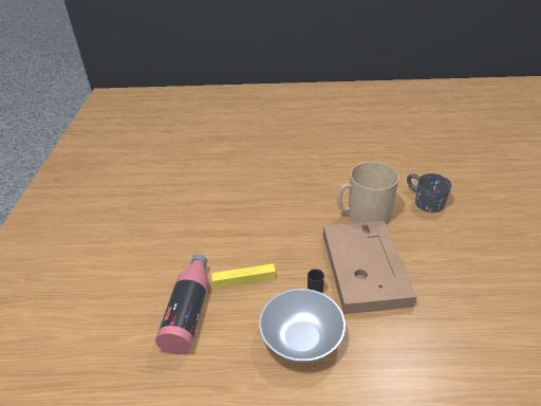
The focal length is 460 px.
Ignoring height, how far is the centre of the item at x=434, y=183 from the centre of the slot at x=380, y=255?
Around 24.0 centimetres.

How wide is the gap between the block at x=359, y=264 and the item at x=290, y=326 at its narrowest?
Around 2.3 centimetres.

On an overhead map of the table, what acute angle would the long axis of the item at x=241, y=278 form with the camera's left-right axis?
Around 10°.

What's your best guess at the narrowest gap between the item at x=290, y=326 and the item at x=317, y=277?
Around 2.1 centimetres.

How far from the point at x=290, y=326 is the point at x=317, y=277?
Around 11.1 centimetres.

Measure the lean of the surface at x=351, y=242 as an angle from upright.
Around 90°.

